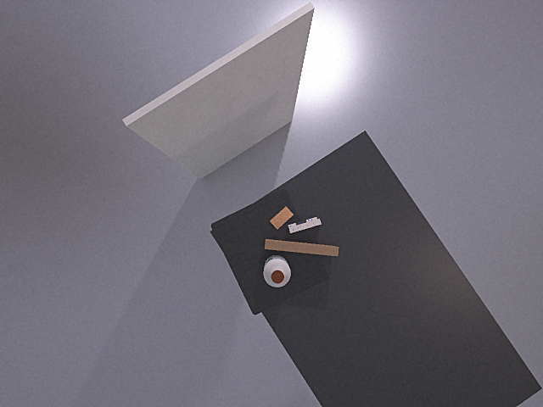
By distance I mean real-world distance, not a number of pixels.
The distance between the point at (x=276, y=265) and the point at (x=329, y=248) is 180 millimetres.
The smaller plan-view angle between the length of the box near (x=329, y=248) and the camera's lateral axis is 6°.
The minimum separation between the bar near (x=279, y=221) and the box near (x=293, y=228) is 11 millimetres.
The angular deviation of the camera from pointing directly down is 4°.
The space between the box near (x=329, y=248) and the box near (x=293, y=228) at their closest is 24 millimetres.
